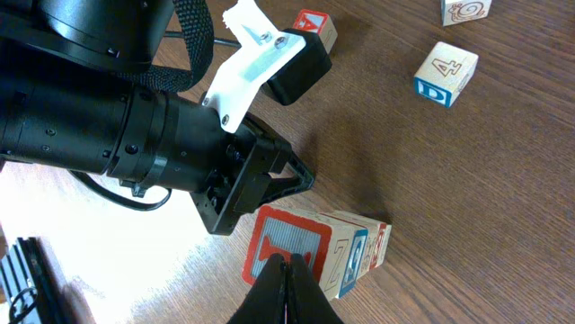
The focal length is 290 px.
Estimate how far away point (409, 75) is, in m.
0.24
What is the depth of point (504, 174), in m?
0.20
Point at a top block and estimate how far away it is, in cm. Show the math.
Position in the image: (460, 13)
Endpoints: (442, 13), (488, 13)
Size in pixels = 488 − 442 = 46 px
Physical size ≈ 3.5 cm
Depth = focal length × physical size / size in pixels = 290 × 3.5 / 46 = 22.1 cm
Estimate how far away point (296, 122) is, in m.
0.28
